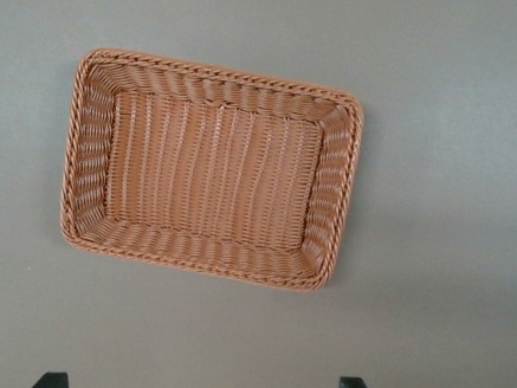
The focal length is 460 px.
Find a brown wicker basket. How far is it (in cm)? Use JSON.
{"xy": [207, 169], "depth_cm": 60.5}
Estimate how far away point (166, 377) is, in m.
0.653
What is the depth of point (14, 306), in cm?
64.4
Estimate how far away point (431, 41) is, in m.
0.576
